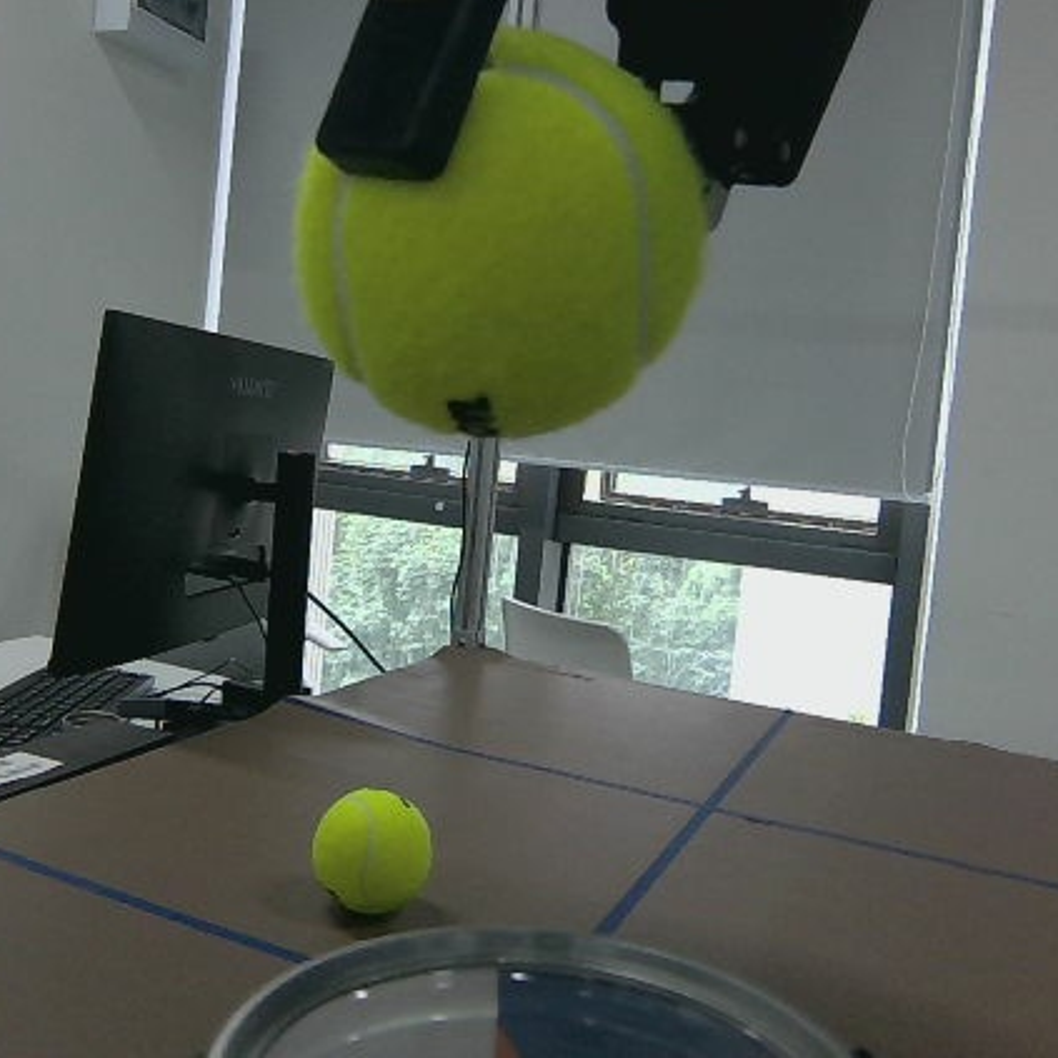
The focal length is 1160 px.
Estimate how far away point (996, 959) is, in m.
0.68
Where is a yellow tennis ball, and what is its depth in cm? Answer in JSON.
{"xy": [373, 834], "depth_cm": 64.2}
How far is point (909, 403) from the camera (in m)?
2.37
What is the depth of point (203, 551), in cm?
117.8
